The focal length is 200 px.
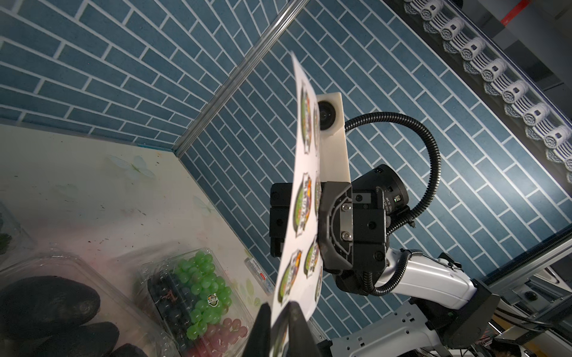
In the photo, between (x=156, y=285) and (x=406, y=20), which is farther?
(x=406, y=20)

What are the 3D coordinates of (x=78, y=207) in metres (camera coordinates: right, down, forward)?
(-0.363, 0.026, 0.362)

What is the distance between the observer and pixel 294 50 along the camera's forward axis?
64.1cm

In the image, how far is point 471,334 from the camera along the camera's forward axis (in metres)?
0.33

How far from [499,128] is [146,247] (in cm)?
91.0

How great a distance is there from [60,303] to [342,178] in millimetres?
322

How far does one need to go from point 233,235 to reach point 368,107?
57.8 cm

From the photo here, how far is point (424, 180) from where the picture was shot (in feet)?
1.93

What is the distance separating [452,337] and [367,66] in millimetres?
633

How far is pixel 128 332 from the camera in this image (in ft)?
0.88

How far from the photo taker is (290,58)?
0.65 m

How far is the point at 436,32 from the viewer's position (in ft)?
1.78

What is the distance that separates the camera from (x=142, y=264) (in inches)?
15.12

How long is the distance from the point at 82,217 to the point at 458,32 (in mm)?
948

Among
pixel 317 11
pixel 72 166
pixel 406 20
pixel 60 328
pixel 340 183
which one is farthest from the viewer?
pixel 317 11

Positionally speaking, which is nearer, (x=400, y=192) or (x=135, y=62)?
(x=400, y=192)

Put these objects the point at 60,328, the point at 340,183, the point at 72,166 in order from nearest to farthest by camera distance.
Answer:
the point at 340,183 < the point at 60,328 < the point at 72,166

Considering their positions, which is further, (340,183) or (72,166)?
(72,166)

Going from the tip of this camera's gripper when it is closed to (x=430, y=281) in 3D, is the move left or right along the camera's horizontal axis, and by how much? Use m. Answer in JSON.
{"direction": "right", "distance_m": 0.229}

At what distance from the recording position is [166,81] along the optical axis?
0.54 m

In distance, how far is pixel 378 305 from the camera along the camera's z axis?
64.6 centimetres

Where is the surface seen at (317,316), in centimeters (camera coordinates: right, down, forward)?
(1.2, 3.9, 6.6)

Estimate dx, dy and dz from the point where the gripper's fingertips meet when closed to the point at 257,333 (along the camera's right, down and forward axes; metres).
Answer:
(-0.007, -0.009, -0.032)

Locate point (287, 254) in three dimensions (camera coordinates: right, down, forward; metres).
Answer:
(0.003, 0.024, 0.083)

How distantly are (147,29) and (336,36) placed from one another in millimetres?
503

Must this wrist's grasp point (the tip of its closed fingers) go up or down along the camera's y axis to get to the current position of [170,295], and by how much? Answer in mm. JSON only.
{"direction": "down", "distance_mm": 103}

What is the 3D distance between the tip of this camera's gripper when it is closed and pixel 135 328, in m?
0.29
